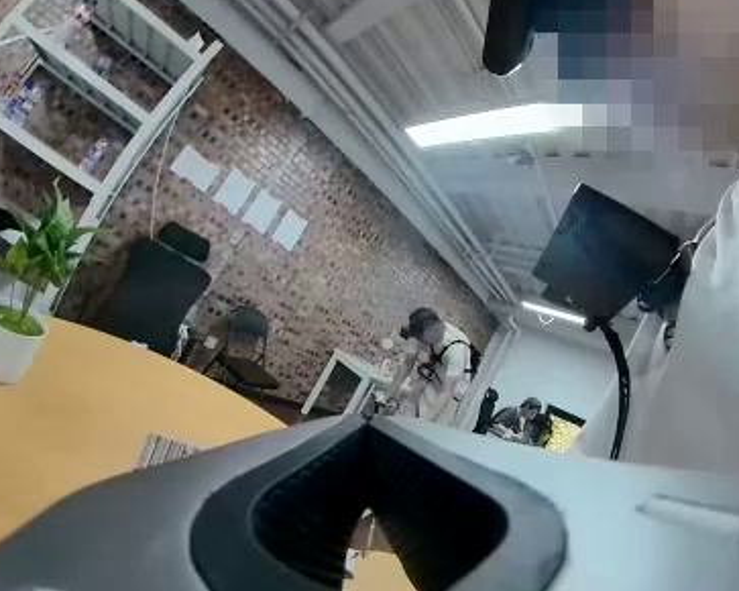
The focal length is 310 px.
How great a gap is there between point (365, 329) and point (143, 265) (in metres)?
2.316

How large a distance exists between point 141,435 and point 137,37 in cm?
219.6

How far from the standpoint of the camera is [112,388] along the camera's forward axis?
509 mm

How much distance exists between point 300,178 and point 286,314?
3.995ft

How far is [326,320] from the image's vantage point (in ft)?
10.005

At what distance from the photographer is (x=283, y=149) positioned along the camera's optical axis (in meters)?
2.281

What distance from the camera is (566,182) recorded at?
6.576ft

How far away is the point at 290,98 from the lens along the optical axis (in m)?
2.145

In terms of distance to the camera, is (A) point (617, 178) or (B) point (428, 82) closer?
(A) point (617, 178)

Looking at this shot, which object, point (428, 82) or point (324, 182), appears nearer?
point (428, 82)

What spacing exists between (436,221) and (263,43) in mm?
2501

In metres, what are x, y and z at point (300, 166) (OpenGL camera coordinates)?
(-0.586, 1.088, -2.409)

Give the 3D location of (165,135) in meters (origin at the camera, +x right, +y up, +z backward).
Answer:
(-1.407, 1.074, -1.700)

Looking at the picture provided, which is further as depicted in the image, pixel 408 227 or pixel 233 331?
pixel 408 227

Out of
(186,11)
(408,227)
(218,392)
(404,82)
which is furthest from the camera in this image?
(408,227)

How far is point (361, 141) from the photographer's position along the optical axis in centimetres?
267.1

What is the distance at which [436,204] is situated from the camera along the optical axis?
9.814 ft

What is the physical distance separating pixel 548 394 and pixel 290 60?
17.005 feet

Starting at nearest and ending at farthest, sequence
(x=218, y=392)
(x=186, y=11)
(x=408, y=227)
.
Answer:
1. (x=218, y=392)
2. (x=186, y=11)
3. (x=408, y=227)

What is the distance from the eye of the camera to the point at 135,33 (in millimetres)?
1160

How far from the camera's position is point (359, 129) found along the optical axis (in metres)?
2.615

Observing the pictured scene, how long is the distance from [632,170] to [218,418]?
8.745 feet

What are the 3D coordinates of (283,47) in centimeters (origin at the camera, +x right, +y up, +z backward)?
(-69.2, 198.9, -196.8)
